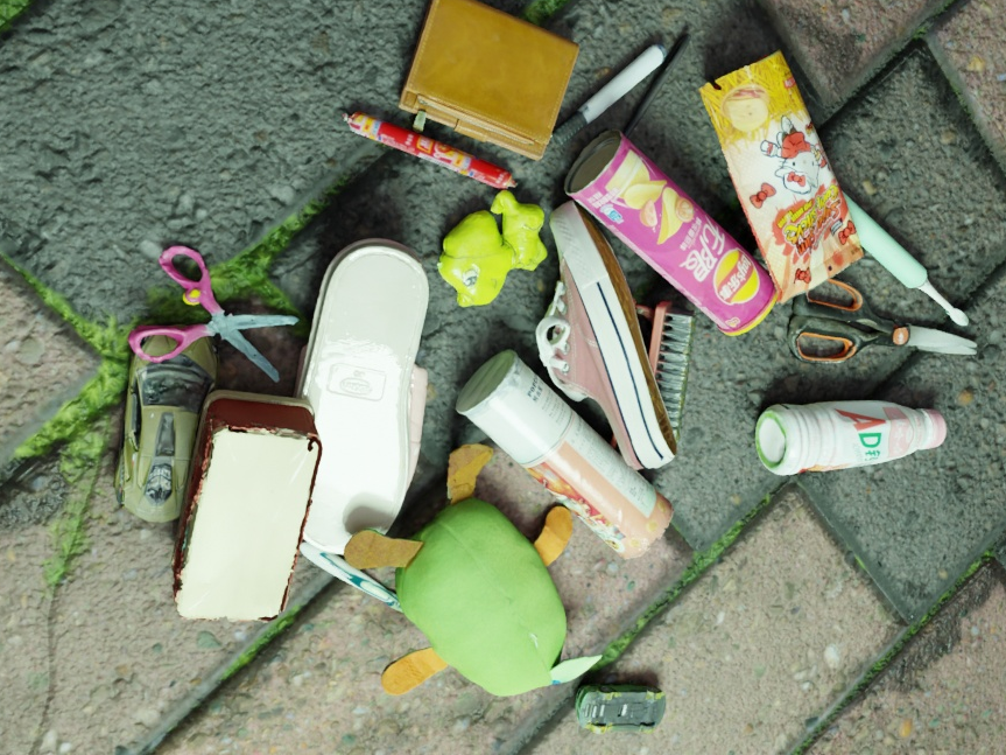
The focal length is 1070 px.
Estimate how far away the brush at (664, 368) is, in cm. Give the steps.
Edges: (643, 305), (677, 440)
Actual span across the line of sight ≈ 12.7 cm
Span in pixels = √((677 − 643)² + (440 − 305)²) = 139 px
Depth = focal length × actual span ÷ span in pixels = 1070 × 12.7 ÷ 139 = 97.8 cm
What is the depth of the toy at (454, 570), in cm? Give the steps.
Edges: (345, 545), (567, 545)
Actual span across the line of sight ≈ 19.3 cm
Span in pixels = 567 − 345 = 222 px
Depth = focal length × actual span ÷ span in pixels = 1070 × 19.3 ÷ 222 = 93.0 cm
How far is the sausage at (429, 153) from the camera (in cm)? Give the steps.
Edges: (343, 116), (516, 183)
Actual span across the line of sight ≈ 15.4 cm
Span in pixels = √((516 − 343)² + (183 − 116)²) = 186 px
Depth = focal length × actual span ÷ span in pixels = 1070 × 15.4 ÷ 186 = 88.6 cm
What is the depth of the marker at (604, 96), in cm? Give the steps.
Edges: (555, 138), (663, 46)
Actual span across the line of sight ≈ 12.5 cm
Span in pixels = √((663 − 555)² + (138 − 46)²) = 142 px
Depth = focal length × actual span ÷ span in pixels = 1070 × 12.5 ÷ 142 = 94.2 cm
